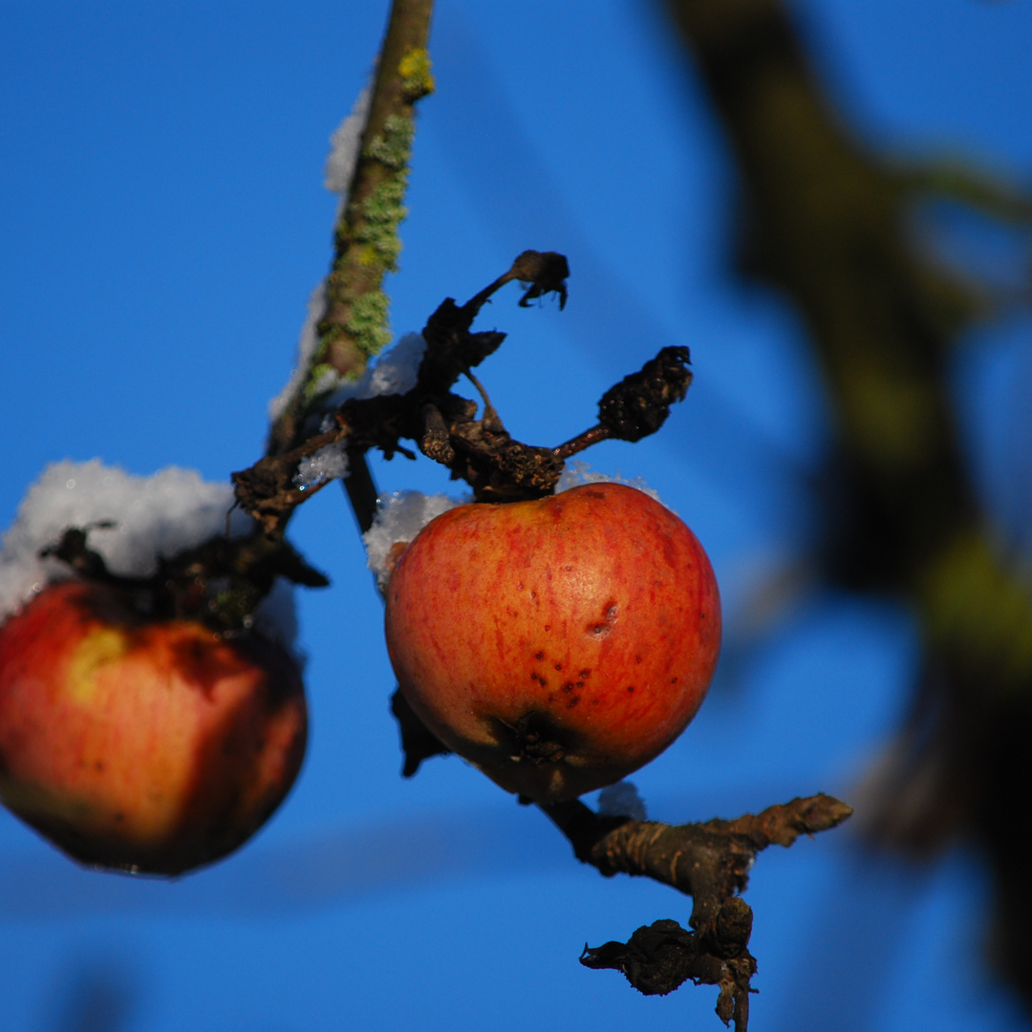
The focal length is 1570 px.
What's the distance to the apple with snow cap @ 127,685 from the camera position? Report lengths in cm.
29.1 cm
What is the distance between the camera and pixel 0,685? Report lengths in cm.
29.4 cm
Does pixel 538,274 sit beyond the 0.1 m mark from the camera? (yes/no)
yes
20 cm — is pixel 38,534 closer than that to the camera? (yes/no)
no
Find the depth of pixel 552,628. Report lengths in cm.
23.2 cm
